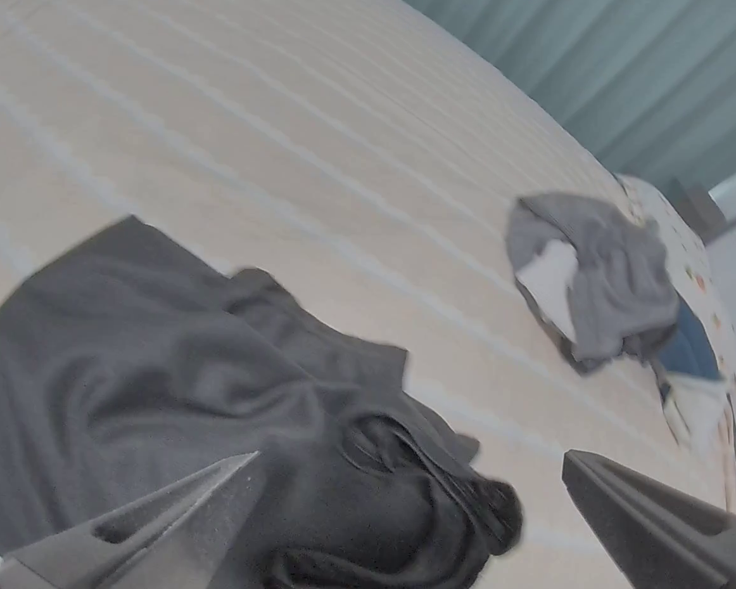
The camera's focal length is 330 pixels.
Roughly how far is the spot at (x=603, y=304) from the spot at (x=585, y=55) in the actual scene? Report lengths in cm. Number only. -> 131.4
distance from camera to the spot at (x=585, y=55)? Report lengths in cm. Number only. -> 94.8
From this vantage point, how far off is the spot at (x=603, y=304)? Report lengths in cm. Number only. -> 28.4
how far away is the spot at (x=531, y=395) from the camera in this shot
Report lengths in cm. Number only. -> 28.0
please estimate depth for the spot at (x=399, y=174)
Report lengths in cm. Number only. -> 35.2
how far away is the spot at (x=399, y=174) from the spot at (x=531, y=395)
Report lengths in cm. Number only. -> 26.8
